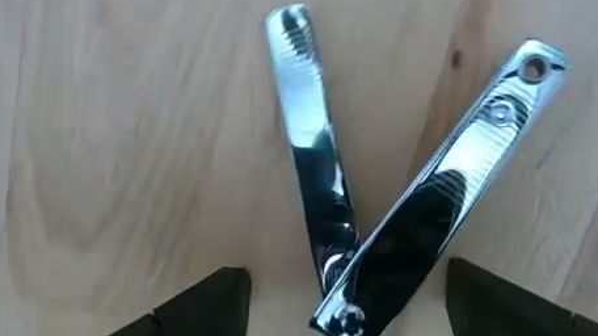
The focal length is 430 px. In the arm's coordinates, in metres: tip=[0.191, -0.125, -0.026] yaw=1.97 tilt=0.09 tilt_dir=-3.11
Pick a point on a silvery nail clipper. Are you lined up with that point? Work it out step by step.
Silvery nail clipper: pixel (407, 209)
Spot straight below the gripper: (344, 273)
Gap right in the image ≈ 0.012 m
Gap up in the image ≈ 0.021 m
Image right, in the arm's axes = (cos(yaw), sin(yaw)) = (cos(1.97), sin(1.97)) = (-0.389, 0.921)
Image up, in the arm's axes = (-sin(yaw), cos(yaw)) = (-0.921, -0.389)
Move = gap right × image right + gap up × image up = 0.012 × (-0.389, 0.921) + 0.021 × (-0.921, -0.389) = (-0.024, 0.003) m
Goal = tip + move = (0.191, -0.125) + (-0.024, 0.003) = (0.167, -0.122) m
Length of the move = √((-0.024)² + 0.003²) = 0.024 m
Lined up (within 0.02 m)? 0.024 ≥ 0.02, so no
